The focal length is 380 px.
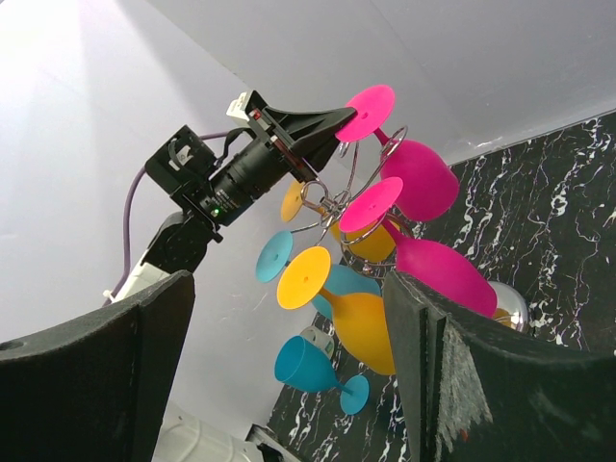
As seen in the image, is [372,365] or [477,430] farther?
[372,365]

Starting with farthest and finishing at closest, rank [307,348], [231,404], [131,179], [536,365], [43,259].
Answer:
[231,404], [131,179], [43,259], [307,348], [536,365]

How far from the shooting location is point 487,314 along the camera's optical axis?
15.42 inches

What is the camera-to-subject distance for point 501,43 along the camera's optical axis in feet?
2.106

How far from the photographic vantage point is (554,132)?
69.3 cm

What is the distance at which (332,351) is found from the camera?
84.4 centimetres

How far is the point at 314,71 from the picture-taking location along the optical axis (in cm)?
88.5

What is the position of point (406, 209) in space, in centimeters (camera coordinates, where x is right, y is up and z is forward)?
(12.1, 3.1, 47.0)

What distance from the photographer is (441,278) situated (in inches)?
14.44

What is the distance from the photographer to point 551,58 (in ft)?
2.046

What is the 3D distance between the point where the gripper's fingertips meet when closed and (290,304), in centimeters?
23.6

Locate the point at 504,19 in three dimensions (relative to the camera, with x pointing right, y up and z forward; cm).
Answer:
(31.9, 35.0, 60.9)

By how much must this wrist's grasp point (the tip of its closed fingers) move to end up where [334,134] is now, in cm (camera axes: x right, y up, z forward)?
(3.7, 12.8, 27.1)

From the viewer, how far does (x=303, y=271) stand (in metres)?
0.400

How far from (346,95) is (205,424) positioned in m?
0.746

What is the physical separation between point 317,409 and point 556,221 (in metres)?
0.564

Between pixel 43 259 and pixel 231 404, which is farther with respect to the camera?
pixel 231 404

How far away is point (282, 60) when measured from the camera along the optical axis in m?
0.895

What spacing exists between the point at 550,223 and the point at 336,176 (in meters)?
0.625

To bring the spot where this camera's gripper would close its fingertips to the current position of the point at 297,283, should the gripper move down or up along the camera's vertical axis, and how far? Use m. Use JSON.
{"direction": "down", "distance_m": 0.034}

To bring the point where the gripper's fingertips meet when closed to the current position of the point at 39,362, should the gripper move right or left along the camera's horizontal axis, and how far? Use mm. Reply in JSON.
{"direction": "left", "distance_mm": 36}

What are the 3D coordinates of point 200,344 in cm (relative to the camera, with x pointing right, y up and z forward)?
(-25.0, -25.3, 87.2)

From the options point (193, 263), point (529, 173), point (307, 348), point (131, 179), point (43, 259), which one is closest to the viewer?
point (193, 263)

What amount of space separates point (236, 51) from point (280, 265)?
69.5cm

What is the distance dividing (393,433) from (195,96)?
2.774ft

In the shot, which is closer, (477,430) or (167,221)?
(477,430)

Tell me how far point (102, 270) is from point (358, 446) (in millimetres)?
609
